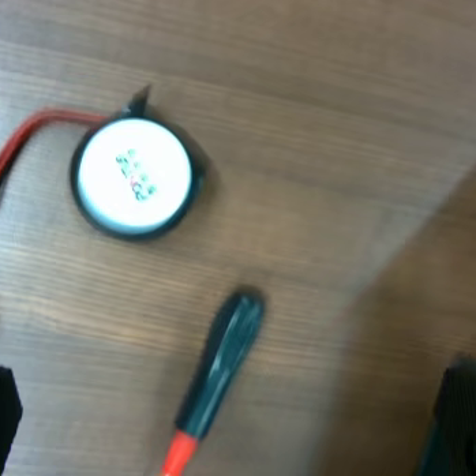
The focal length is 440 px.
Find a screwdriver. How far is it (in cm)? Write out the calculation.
Position in the image: (235, 328)
Edge pixels: (193, 375), (225, 391)
Size in pixels = √((225 − 193)² + (391 − 375)²) = 36 px
Physical size ≈ 1.7 cm
Distance from the camera = focal length × physical size ÷ size in pixels = 440 × 1.7 ÷ 36 = 20.8 cm
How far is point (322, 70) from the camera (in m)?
0.240
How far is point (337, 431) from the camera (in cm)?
24.0
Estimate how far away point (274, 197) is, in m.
0.234
